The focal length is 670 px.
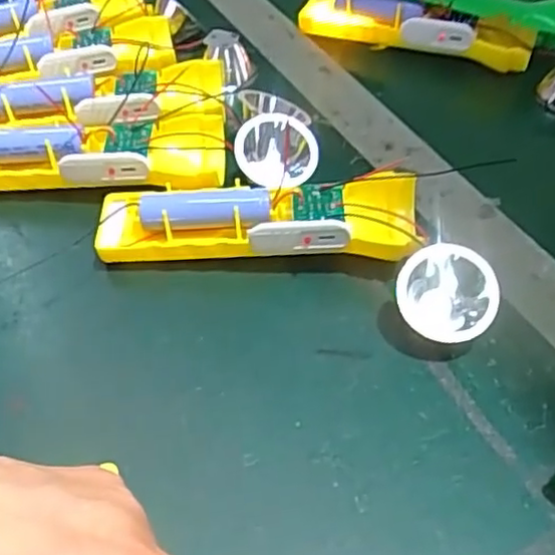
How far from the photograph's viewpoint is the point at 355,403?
0.968ft

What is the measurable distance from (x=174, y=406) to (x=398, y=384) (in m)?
0.102

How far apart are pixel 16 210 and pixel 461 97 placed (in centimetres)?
33.2

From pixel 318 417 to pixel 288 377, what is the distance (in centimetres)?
2.4

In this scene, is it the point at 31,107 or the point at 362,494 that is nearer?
the point at 362,494

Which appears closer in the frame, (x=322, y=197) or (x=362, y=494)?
(x=362, y=494)

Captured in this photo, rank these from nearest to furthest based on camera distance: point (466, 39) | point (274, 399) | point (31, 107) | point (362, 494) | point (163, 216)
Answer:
point (362, 494), point (274, 399), point (163, 216), point (31, 107), point (466, 39)

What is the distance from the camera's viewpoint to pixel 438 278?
1.011 ft

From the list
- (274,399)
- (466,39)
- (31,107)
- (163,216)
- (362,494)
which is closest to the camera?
(362,494)

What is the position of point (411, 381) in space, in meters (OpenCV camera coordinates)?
(0.061, 0.048, 0.305)

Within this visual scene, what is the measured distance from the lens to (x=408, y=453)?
0.920 feet

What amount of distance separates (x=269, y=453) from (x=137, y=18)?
1.078 feet

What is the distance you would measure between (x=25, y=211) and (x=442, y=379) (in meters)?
0.246

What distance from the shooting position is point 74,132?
365 mm

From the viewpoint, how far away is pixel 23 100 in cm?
40.2

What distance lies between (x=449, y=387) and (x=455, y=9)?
0.304 metres

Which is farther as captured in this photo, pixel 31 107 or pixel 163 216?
pixel 31 107

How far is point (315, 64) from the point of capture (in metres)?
0.481

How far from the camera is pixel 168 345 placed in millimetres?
313

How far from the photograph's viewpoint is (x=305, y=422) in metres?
0.289

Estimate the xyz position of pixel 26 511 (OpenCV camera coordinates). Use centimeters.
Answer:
(-6.4, 5.9, 16.2)

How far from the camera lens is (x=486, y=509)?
26.3cm

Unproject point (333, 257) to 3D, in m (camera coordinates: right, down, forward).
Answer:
(0.029, -0.010, 0.347)
